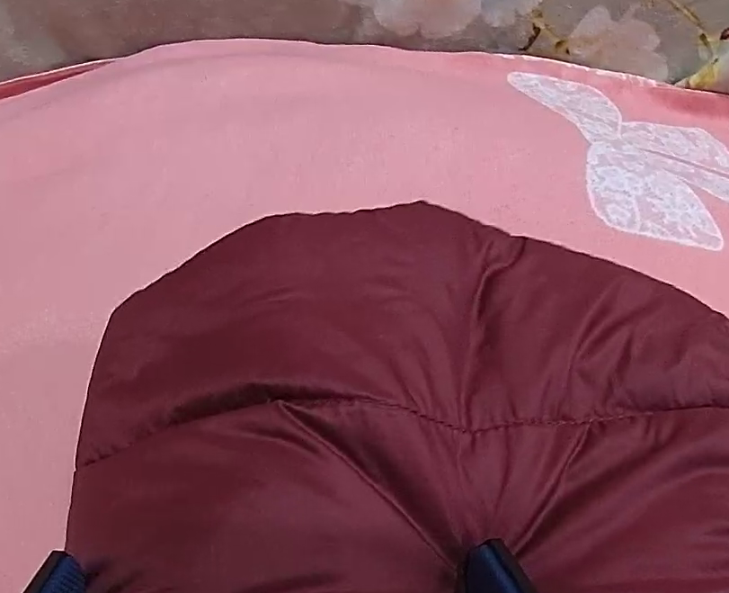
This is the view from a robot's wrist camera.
The spot at [74, 244] or the spot at [333, 274]: which one is nearer the camera?
Answer:
spot at [333, 274]
Of the spot at [150, 513] and the spot at [278, 35], which sits deeper in the scene?
Answer:
spot at [278, 35]
How far off is the spot at [333, 274] from the spot at [540, 226] (meters)? Number only.
Answer:
0.198
depth from camera for the spot at [540, 226]
Measure in meters. Number only.
Answer:
0.300
Checking: how far is the spot at [142, 238] from my camera right now (meters)? Number only.
Answer:
0.277
What is the depth value of the spot at [699, 545] (meters)? Number only.
Answer:
0.098
